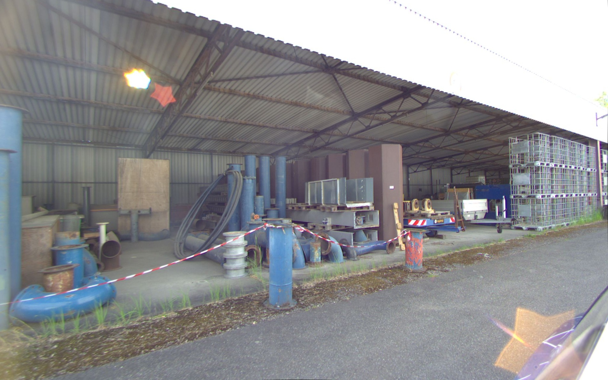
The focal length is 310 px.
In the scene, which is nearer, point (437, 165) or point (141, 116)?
point (141, 116)

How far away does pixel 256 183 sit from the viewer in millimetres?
8812

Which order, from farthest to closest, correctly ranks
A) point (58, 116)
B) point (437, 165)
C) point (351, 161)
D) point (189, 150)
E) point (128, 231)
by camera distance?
point (437, 165) > point (189, 150) > point (58, 116) > point (128, 231) > point (351, 161)

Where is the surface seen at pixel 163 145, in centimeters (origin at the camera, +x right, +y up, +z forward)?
(-751, 215, 1733)

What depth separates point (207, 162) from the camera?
19.0 m

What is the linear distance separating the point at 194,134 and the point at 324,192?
9790 mm

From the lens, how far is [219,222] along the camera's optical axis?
22.3 ft

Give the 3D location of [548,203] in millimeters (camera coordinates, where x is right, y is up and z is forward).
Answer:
(10215, -679, 12927)

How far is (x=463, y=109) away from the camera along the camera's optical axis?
15.2 metres

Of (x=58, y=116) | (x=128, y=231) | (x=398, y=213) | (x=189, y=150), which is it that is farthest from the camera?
(x=189, y=150)

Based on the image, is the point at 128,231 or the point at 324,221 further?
the point at 128,231

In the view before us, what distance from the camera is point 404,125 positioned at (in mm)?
17233

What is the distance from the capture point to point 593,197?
15905 mm

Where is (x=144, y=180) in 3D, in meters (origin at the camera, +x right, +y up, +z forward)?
(-5.44, 0.19, 11.04)

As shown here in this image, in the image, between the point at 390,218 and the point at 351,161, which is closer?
the point at 390,218

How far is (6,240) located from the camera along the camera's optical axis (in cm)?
372

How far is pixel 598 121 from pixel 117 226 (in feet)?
71.2

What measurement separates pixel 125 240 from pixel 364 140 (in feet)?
46.8

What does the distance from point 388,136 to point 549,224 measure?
9.67 m

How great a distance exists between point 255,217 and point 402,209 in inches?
154

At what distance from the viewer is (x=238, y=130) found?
15755 millimetres

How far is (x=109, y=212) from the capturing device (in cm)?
1258

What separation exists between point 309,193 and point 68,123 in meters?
10.7
